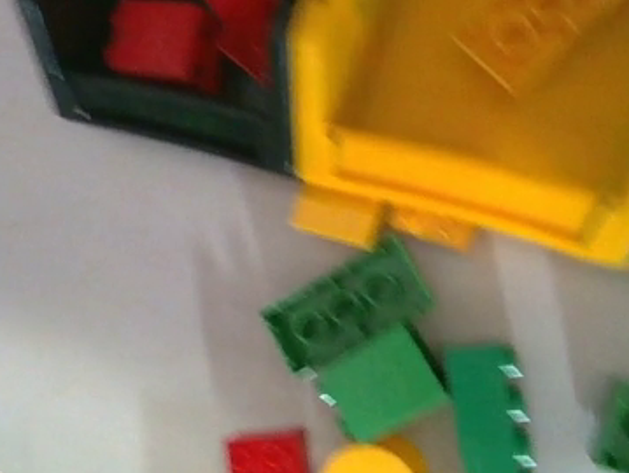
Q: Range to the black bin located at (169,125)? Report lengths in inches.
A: 11.4 in
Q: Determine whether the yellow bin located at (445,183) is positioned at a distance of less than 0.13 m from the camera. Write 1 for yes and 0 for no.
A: 0
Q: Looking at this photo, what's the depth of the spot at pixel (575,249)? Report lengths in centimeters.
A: 24.9 cm
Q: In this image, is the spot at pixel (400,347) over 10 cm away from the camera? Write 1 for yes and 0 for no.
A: 1
